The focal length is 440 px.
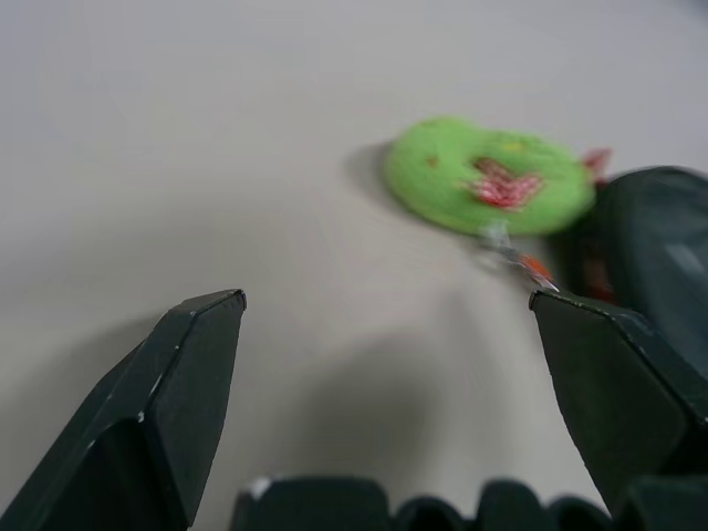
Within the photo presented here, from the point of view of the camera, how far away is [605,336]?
74 millimetres

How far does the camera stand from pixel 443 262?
0.148 meters

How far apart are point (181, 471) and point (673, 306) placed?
0.138m

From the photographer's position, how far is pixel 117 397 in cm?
6.0

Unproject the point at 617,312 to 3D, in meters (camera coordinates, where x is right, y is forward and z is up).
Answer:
(0.047, 0.077, -0.008)

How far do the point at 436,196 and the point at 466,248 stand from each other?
23 mm

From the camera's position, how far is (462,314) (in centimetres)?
13.5

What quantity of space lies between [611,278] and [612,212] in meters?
0.027

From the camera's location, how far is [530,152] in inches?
6.44

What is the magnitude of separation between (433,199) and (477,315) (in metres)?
0.041

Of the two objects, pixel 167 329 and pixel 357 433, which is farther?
pixel 357 433

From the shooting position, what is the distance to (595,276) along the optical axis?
5.79 inches

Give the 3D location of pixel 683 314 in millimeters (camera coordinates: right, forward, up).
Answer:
(98, 128, -14)

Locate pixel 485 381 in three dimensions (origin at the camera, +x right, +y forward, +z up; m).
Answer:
(0.036, 0.120, -0.031)

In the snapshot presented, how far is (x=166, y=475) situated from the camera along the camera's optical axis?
2.42 inches

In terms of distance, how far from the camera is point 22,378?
0.088 m

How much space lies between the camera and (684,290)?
0.135 m

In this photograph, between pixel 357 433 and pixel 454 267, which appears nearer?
pixel 357 433

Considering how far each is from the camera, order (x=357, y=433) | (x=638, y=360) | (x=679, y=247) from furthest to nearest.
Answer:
(x=679, y=247), (x=357, y=433), (x=638, y=360)

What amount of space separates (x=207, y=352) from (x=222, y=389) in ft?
0.037

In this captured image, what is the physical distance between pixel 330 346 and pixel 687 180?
15.6 cm

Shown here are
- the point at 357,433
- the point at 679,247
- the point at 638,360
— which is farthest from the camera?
the point at 679,247

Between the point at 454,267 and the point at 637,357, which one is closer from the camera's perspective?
the point at 637,357
